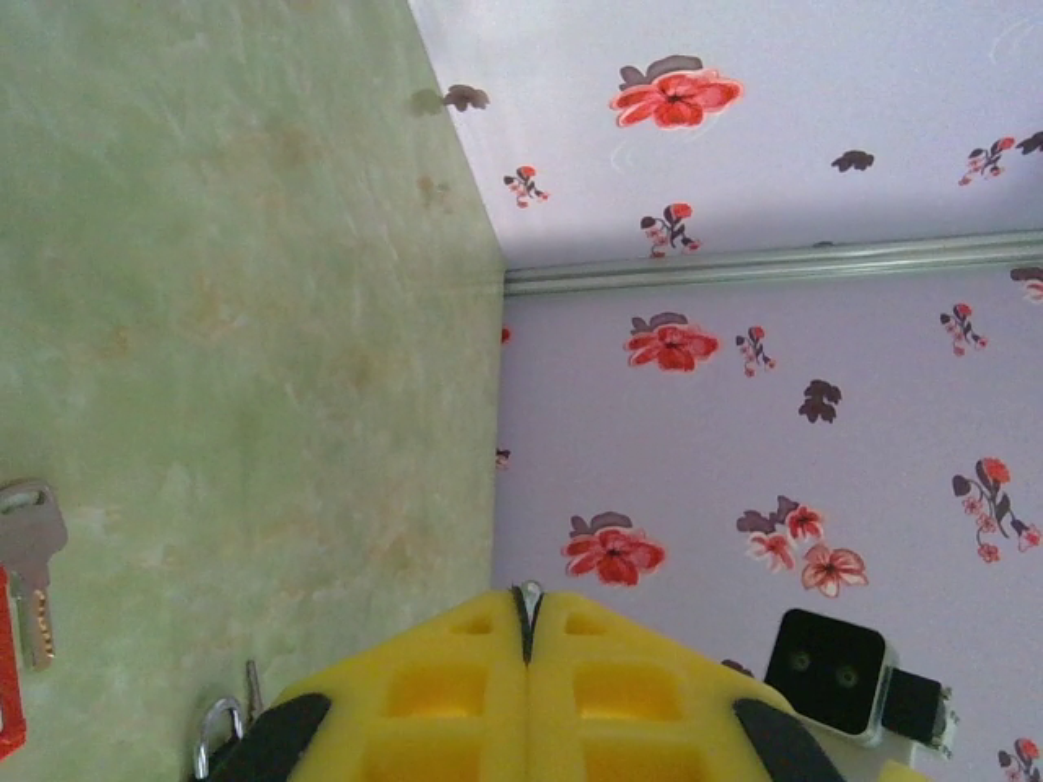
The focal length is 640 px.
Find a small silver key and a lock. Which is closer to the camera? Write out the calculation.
Small silver key: at (35, 533), depth ≈ 17.9 cm
Lock: at (230, 707), depth ≈ 25.7 cm
Comparison: 17.9 < 25.7
Closer: small silver key
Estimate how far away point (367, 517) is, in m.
0.399
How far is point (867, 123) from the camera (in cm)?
62.6
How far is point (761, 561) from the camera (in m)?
0.723
